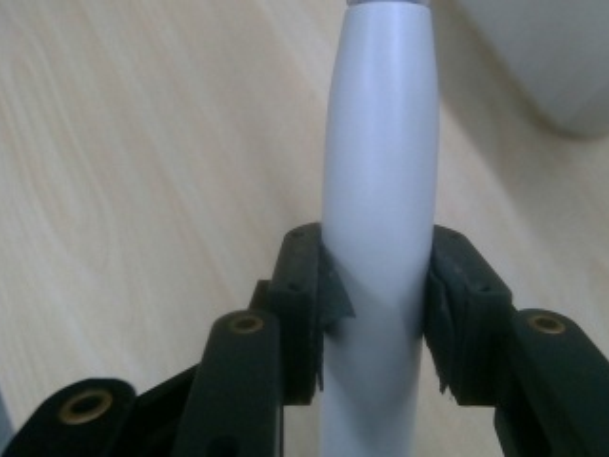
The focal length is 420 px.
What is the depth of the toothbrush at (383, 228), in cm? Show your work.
True size ≈ 2.4 cm
Edges: (322, 226), (432, 231)
Size in pixels = √((432 - 322)² + (231 - 226)²) = 110 px
Depth = focal length × true size / size in pixels = 420 × 2.4 / 110 = 9.2 cm
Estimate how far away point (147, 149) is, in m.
0.207
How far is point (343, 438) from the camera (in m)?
0.096
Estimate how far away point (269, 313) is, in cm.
7.2
